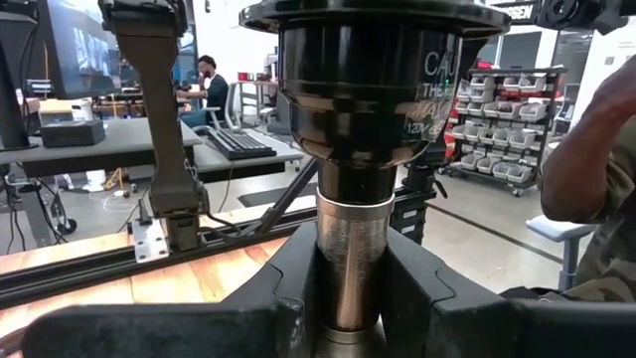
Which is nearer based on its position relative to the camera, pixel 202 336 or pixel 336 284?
pixel 202 336

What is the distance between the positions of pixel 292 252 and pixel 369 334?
0.030m

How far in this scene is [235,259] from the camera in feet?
1.510

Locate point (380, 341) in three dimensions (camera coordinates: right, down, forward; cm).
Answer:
(1.6, 4.2, 8.5)

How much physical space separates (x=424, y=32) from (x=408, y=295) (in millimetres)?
54

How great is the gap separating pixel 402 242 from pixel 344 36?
0.178ft

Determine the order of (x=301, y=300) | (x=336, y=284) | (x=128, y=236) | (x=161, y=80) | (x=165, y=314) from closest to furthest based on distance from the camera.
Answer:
(x=165, y=314), (x=301, y=300), (x=336, y=284), (x=161, y=80), (x=128, y=236)

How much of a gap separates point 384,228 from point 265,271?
0.101 feet

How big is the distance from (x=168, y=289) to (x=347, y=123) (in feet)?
1.311

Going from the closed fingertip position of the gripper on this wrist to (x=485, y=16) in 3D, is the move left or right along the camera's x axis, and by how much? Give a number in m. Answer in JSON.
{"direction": "right", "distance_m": 0.020}

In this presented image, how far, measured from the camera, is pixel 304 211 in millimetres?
604

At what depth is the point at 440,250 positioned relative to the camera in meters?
1.828

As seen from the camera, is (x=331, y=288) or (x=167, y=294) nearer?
(x=331, y=288)

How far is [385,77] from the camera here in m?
0.062

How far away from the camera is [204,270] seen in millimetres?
430

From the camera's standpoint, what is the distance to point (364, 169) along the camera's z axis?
0.242ft

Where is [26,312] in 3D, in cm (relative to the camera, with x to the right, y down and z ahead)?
(-31.3, 13.8, 33.9)

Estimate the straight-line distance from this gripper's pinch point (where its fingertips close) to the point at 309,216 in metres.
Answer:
0.497

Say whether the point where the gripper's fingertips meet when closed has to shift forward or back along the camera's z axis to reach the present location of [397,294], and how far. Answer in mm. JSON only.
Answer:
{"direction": "back", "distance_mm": 33}

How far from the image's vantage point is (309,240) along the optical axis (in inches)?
3.48

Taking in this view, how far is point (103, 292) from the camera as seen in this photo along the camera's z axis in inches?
14.75

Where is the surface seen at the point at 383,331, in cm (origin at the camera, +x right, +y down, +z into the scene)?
(1.7, 4.0, 8.7)

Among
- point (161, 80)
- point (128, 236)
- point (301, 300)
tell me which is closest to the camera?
point (301, 300)

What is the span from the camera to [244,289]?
6.3 centimetres

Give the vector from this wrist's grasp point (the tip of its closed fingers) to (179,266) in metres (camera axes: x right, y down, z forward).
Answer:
(-0.201, 0.094, 0.324)

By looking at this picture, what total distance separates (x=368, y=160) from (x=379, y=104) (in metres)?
0.012

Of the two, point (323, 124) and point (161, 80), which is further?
point (161, 80)
